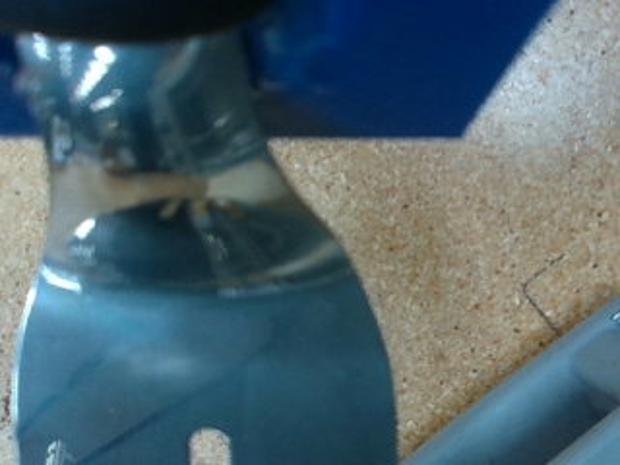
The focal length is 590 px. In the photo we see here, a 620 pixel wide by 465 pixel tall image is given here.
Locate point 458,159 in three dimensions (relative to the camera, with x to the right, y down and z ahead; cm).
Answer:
(4.1, -2.1, 17.5)

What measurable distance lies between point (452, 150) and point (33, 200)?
5.23 inches

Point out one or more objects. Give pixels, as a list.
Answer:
- shiny slotted metal spatula (204, 330)

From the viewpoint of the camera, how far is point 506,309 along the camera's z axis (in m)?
0.172

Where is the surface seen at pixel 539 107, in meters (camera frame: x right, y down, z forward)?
(0.064, -0.036, 0.173)

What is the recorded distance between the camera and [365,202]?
0.178 metres

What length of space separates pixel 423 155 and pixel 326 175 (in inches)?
1.16

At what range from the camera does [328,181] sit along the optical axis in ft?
0.590

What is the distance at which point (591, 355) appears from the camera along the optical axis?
13.8 centimetres

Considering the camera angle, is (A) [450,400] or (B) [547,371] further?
(A) [450,400]

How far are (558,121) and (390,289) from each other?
0.069 m

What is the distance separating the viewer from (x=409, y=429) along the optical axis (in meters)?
0.174

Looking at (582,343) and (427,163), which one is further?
(427,163)

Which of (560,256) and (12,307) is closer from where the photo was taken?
(560,256)

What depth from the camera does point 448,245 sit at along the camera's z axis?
0.175 m

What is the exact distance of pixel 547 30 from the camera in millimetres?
174

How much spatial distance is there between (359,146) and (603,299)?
82mm

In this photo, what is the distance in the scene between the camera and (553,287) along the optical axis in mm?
171
